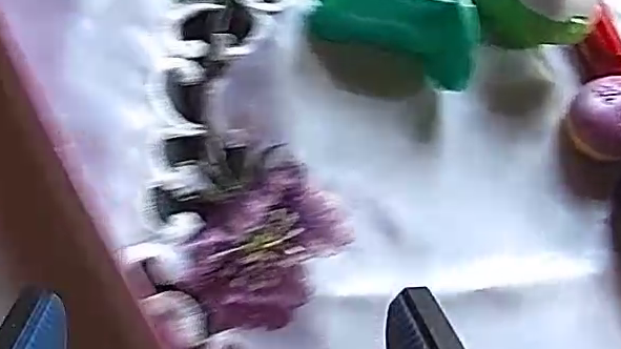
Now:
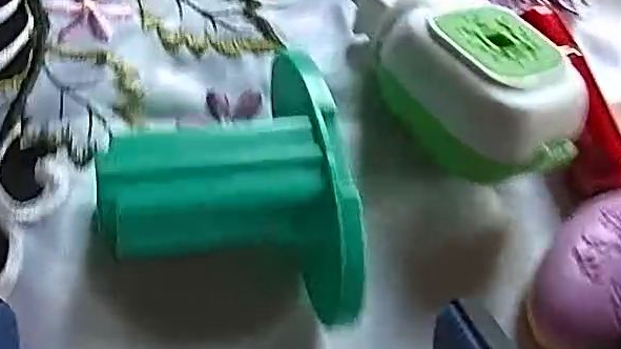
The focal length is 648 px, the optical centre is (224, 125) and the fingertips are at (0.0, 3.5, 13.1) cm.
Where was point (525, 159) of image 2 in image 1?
[562, 22]
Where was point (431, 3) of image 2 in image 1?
out of view
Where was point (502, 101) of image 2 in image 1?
out of view
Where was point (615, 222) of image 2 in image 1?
out of view
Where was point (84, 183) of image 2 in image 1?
out of view
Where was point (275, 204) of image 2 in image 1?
[422, 10]
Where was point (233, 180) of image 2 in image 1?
out of view
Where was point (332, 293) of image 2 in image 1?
[455, 64]
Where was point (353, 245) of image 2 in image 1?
[468, 37]
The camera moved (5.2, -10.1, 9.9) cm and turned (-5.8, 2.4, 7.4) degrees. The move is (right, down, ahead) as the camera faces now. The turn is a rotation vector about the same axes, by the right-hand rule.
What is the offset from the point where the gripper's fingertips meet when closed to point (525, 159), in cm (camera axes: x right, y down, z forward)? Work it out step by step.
Same point in image 1: (562, 22)
Lens distortion: too large to triangulate
Depth by eye ≈ 16.2 cm
Right of the camera ≈ 8.2 cm
Down from the camera ≈ 0.9 cm
Offset = (right, down, depth) - fingertips = (8.2, 0.9, 16.2) - (0.0, 3.5, 13.1) = (8.2, -2.6, 3.1) cm
Would the fingertips close on that exact spot? no
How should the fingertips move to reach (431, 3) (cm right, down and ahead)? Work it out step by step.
Same point in image 1: out of view, so can't triangulate
Depth by eye ≈ 19.4 cm
Right of the camera ≈ 6.5 cm
Down from the camera ≈ -3.8 cm
Offset = (right, down, depth) - fingertips = (6.5, -3.8, 19.4) - (0.0, 3.5, 13.1) = (6.5, -7.3, 6.3) cm
Would the fingertips close on that exact spot? no
